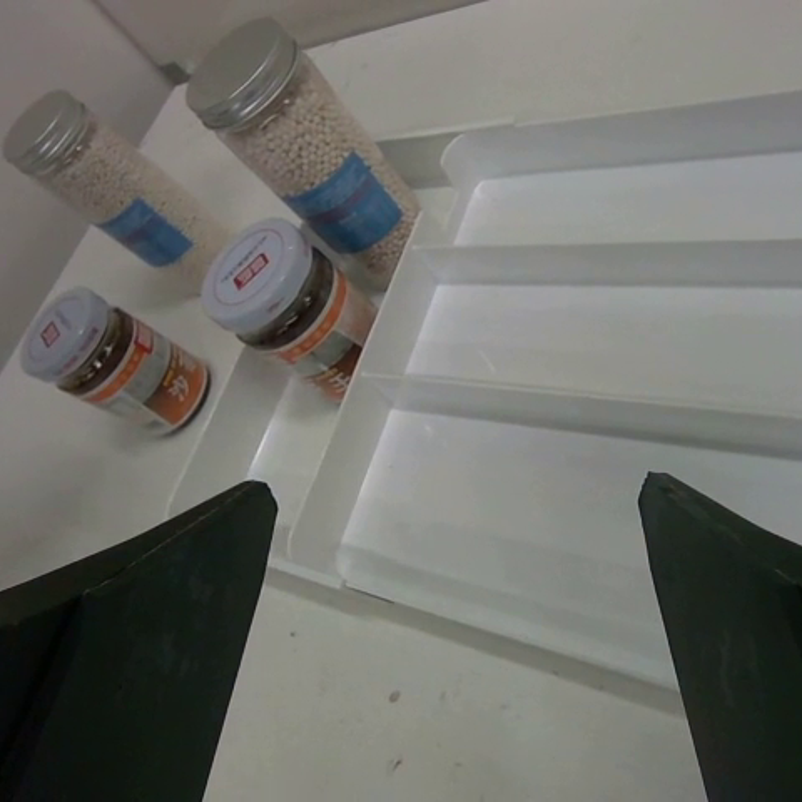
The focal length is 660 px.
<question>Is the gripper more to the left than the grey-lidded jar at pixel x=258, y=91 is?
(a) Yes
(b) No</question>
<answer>(b)</answer>
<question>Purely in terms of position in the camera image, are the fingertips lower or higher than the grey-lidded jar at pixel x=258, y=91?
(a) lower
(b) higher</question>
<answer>(a)</answer>
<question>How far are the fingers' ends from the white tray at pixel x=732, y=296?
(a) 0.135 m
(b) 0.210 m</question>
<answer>(b)</answer>
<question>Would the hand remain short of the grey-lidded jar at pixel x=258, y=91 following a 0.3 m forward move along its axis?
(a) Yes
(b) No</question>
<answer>(b)</answer>
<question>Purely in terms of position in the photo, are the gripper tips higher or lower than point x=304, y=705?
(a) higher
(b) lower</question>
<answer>(a)</answer>
